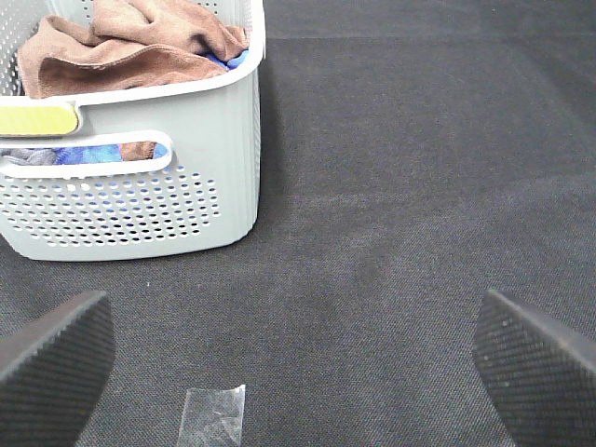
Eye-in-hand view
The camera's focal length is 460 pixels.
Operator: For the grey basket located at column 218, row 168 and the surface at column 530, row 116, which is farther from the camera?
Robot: surface at column 530, row 116
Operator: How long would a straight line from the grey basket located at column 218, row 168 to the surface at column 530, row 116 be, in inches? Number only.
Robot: 16.3
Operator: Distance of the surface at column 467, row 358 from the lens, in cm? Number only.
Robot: 36.2
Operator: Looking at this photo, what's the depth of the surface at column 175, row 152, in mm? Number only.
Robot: 329
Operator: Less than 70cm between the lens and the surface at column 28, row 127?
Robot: Yes
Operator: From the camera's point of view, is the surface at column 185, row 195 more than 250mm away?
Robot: Yes
